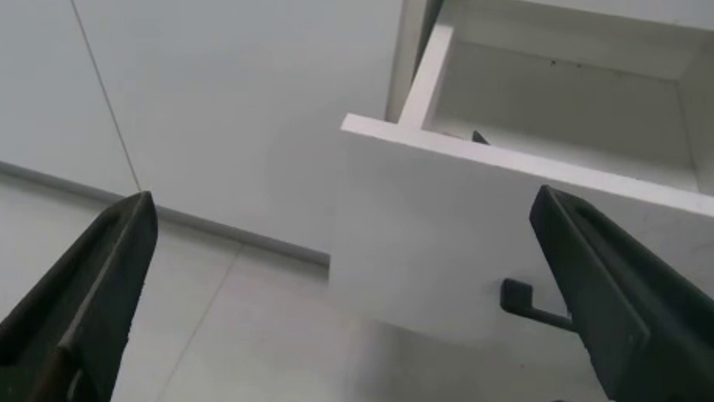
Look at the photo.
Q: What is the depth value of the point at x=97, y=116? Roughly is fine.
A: 73 cm from the camera.
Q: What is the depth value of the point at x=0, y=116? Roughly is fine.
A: 79 cm from the camera.
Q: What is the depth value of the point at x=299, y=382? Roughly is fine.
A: 77 cm from the camera.
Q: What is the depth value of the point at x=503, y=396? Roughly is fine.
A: 78 cm from the camera.
